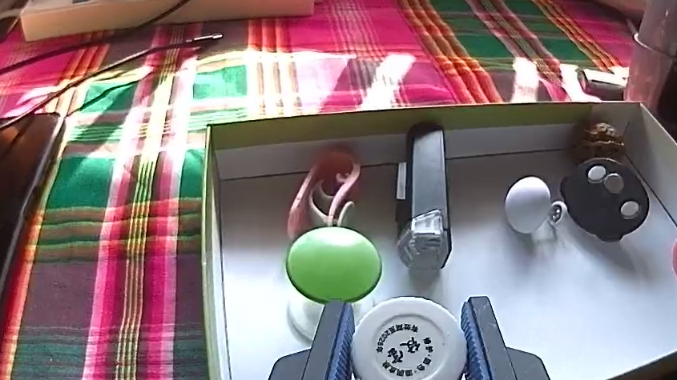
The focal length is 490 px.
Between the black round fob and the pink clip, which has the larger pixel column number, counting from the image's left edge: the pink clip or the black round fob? the black round fob
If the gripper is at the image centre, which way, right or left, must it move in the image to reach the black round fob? right
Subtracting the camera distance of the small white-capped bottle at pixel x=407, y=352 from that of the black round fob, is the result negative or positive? positive
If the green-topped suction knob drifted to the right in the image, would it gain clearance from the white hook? no
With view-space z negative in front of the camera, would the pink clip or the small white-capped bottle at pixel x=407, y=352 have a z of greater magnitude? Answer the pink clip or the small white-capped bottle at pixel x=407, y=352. the pink clip
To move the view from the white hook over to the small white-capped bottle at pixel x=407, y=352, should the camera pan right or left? left
